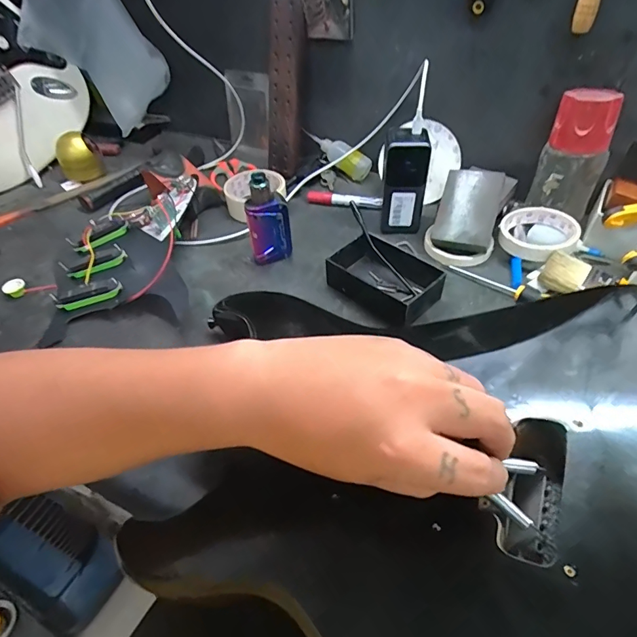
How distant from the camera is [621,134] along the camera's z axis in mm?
543

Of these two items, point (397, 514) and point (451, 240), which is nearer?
point (397, 514)

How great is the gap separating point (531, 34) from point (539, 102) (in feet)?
0.27

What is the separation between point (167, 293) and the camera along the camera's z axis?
19.75 inches

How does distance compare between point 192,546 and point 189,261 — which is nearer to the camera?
point 192,546

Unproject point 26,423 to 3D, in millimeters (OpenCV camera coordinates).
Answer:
(-185, 67, 272)

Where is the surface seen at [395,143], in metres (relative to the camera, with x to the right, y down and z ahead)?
(0.094, -0.213, 0.522)

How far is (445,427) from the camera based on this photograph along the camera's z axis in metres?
0.21

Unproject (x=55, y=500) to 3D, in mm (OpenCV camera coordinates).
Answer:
(-591, 408, 963)

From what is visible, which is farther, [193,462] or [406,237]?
[406,237]

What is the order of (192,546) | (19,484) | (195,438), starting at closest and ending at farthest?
(195,438) < (19,484) < (192,546)

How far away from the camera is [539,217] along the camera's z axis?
1.880 ft

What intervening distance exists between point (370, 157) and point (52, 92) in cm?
58.0

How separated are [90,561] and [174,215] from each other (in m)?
0.90

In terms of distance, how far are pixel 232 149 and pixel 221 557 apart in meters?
0.66

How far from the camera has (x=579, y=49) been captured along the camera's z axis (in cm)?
50.2

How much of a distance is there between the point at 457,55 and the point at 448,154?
0.447 ft

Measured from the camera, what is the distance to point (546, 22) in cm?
49.4

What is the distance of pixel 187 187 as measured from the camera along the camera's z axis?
2.020ft

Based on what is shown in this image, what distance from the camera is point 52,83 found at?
0.76 m

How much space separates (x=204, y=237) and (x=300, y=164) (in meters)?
0.23

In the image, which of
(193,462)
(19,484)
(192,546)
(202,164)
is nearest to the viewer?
(19,484)

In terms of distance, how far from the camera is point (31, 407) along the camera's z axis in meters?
0.27
